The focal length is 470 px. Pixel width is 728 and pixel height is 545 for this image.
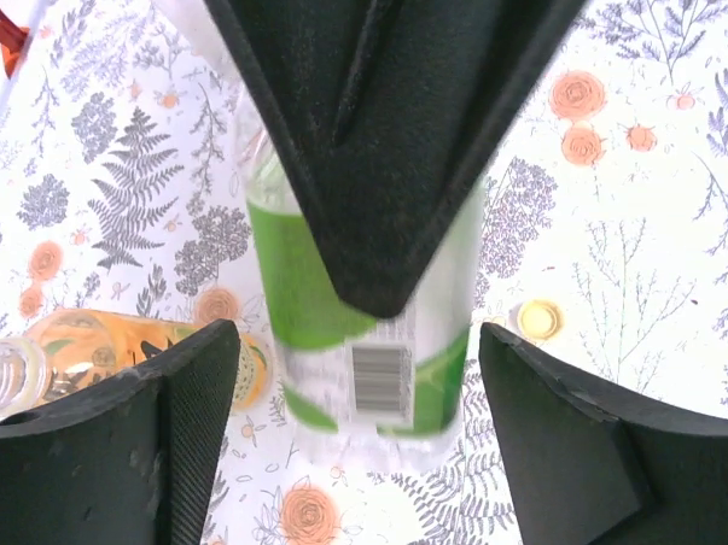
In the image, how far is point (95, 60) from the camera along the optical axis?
0.473 m

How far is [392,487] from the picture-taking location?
0.330m

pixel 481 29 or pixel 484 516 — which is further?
pixel 484 516

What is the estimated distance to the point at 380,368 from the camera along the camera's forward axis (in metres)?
0.117

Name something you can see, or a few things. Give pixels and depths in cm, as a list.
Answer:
- pale yellow cap [539,318]: 32.9 cm

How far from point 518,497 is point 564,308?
9.01 inches

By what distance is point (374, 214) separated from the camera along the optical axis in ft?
0.272

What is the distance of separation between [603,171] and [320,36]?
320mm

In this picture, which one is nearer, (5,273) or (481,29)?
(481,29)

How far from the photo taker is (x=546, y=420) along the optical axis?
0.104m

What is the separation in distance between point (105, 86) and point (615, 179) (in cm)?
47.1

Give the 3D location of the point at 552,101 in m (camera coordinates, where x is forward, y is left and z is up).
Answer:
(0.354, -0.141, 0.128)

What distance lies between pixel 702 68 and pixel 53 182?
561 millimetres

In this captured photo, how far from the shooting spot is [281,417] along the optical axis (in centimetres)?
35.9

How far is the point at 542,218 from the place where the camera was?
13.41 inches

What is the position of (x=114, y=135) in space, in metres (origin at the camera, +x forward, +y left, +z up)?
(0.449, 0.242, 0.133)

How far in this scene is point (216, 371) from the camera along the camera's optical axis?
0.434 feet

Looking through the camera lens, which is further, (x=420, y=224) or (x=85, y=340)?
(x=85, y=340)
